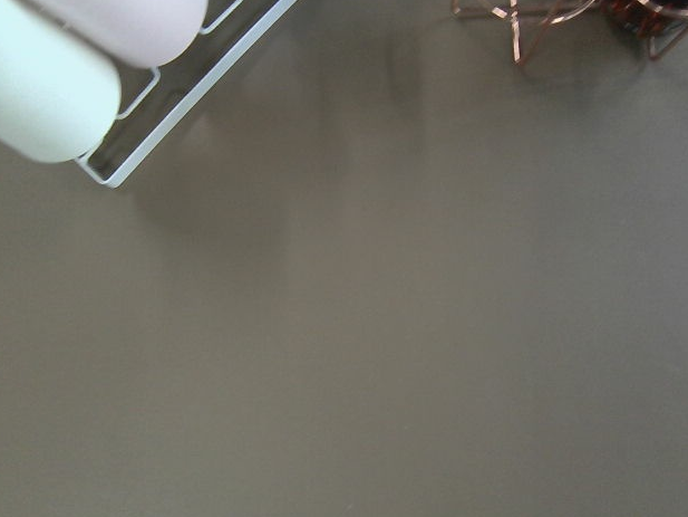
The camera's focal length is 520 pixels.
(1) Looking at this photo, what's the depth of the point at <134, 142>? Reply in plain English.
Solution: Roughly 36.6 cm from the viewpoint.
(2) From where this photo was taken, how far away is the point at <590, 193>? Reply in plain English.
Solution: That's 34.9 cm.
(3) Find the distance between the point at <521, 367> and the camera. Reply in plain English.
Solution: 33.4 cm or so.
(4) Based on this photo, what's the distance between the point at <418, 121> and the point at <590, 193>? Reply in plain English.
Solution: That's roughly 12.5 cm.
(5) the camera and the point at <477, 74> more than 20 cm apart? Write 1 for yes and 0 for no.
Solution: 1
